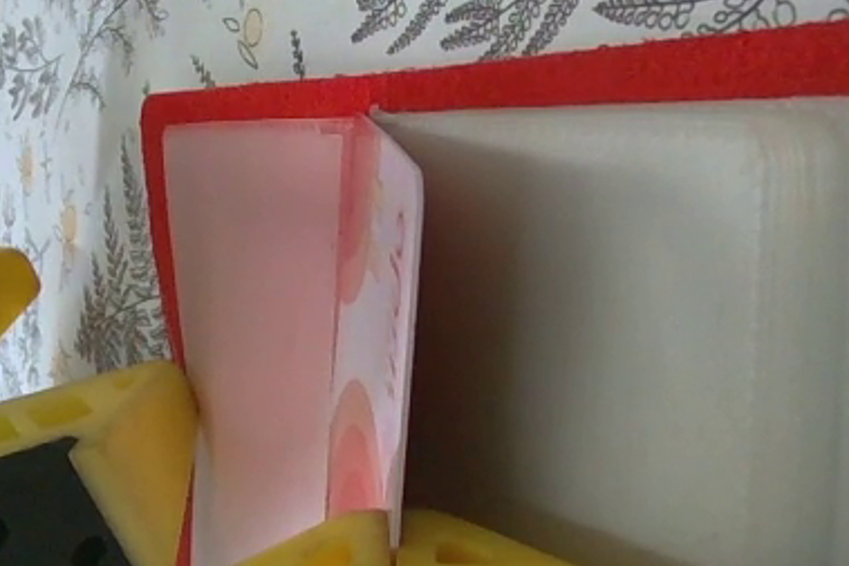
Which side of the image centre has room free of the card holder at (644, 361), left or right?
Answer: left
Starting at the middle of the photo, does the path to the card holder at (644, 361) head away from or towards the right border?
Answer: towards
